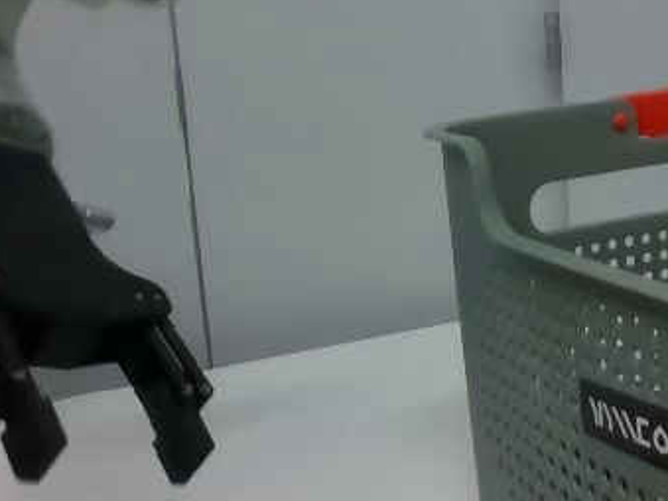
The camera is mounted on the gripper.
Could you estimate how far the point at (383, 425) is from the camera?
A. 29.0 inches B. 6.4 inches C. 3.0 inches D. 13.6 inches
A.

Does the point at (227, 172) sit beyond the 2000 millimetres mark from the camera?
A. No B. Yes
A.

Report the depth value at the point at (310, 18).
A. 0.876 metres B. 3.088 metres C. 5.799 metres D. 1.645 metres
A.

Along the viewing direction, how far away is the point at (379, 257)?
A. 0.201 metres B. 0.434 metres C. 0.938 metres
C.

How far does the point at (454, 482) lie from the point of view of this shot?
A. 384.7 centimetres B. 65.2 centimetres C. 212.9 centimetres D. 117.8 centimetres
B.

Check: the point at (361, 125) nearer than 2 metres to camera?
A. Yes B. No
A.

